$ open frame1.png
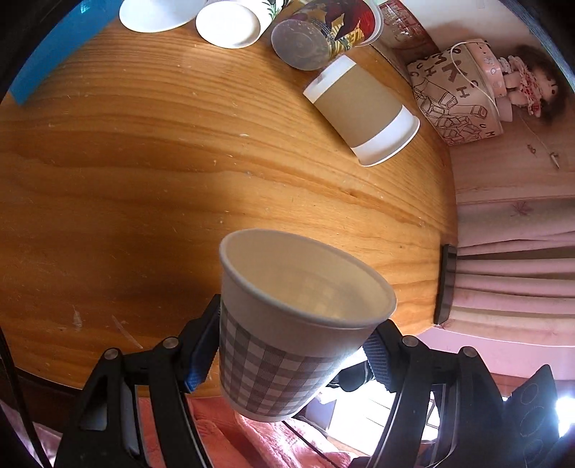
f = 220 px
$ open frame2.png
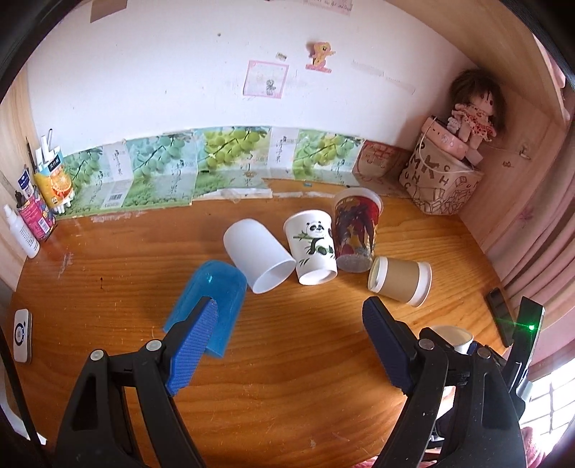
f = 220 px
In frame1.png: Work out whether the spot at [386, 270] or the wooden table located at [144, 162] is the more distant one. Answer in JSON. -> {"value": "spot at [386, 270]"}
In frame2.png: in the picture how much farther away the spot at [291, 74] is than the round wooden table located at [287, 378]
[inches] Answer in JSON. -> {"value_in": 3.8}
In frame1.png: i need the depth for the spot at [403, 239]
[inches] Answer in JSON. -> {"value_in": 9.7}
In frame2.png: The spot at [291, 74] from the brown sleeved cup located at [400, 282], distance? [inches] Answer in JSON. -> {"value_in": 15.6}
